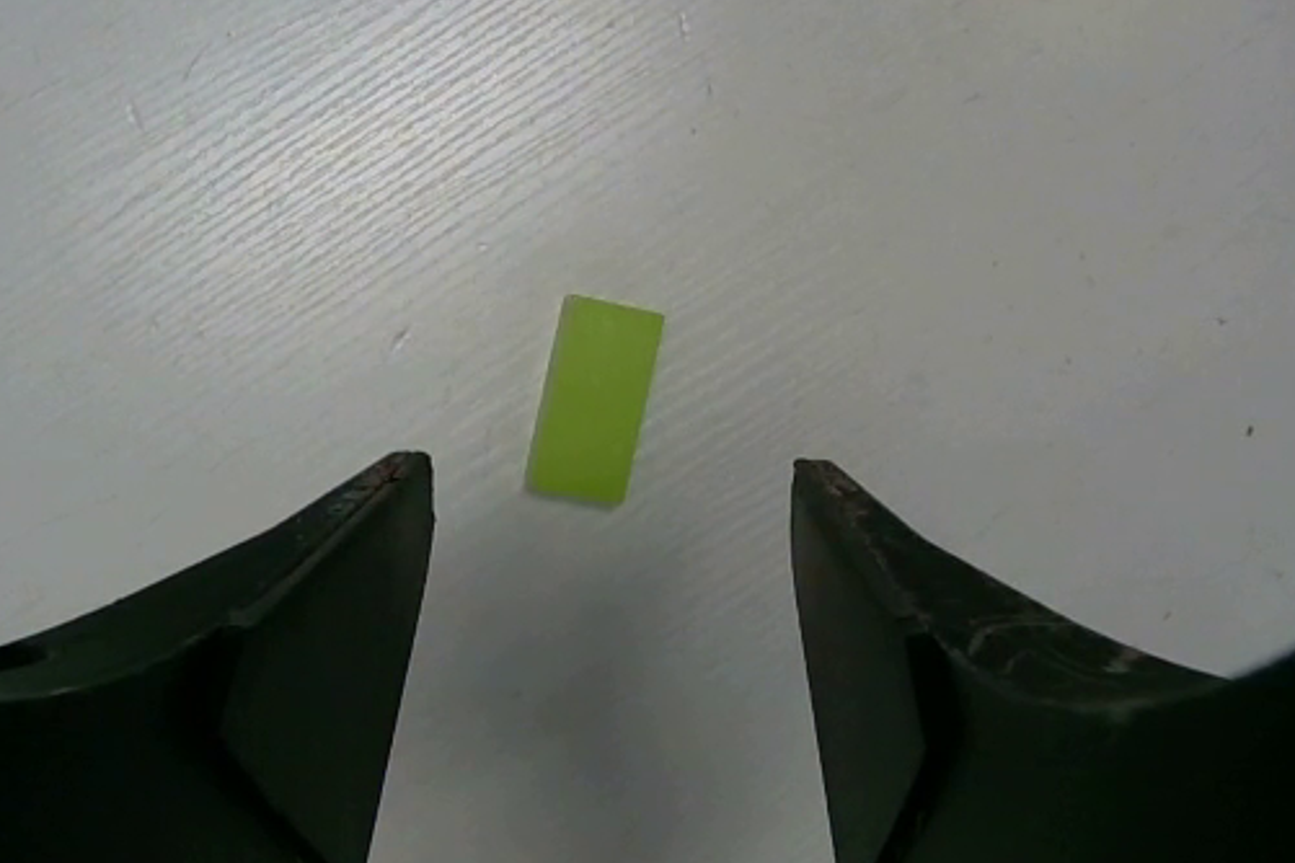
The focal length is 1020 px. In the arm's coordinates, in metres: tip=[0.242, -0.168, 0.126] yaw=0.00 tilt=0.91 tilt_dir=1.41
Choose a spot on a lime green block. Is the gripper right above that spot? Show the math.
Lime green block: pixel (606, 342)
Where the gripper would land: (535, 434)
Error right in the image ~ 0.017 m
Error up in the image ~ 0.023 m
Image right, in the arm's axes = (cos(yaw), sin(yaw)) = (cos(0.00), sin(0.00)) = (1.000, 0.000)
Image up, in the arm's axes = (-sin(yaw), cos(yaw)) = (0.000, 1.000)
Move = error right * image right + error up * image up = 0.017 * (1.000, 0.000) + 0.023 * (0.000, 1.000) = (0.017, 0.023) m
New position = tip + move = (0.242, -0.168) + (0.017, 0.023) = (0.259, -0.145) m
Length of the move = sqrt(0.017**2 + 0.023**2) = 0.029 m
Lined up (within 0.02 m)? 0.029 >= 0.02, so no
